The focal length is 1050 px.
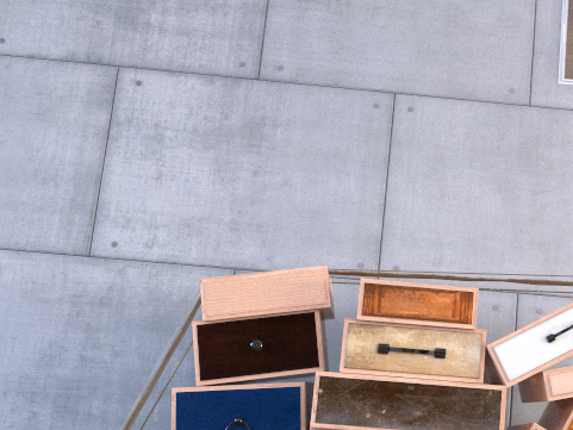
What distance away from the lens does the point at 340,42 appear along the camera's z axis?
390 centimetres

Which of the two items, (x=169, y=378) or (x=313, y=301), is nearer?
(x=313, y=301)

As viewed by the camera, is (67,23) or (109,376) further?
(67,23)

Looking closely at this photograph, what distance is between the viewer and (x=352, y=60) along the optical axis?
3.89 metres

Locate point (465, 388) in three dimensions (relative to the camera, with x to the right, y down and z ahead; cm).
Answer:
(49, 48, 288)

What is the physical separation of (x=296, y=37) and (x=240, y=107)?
335 mm

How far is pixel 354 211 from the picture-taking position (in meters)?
3.79

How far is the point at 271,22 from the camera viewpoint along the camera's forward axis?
394 centimetres

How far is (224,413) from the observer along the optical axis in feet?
9.89

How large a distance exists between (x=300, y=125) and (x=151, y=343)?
3.01 ft

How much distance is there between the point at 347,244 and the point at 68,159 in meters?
1.03

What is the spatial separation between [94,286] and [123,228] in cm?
22

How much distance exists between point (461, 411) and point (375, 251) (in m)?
0.99

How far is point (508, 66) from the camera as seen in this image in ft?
12.6

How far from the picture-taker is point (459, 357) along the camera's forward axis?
115 inches

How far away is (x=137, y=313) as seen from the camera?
149 inches

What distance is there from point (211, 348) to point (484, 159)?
131 centimetres

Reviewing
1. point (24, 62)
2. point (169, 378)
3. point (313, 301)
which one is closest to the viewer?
point (313, 301)

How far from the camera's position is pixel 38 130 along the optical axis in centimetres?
392

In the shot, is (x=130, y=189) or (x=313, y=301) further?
(x=130, y=189)

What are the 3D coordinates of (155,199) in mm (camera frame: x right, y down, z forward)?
(-454, -57, 3844)

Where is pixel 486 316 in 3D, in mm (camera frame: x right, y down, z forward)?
(702, 359, 3682)

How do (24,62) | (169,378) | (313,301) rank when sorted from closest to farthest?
1. (313,301)
2. (169,378)
3. (24,62)
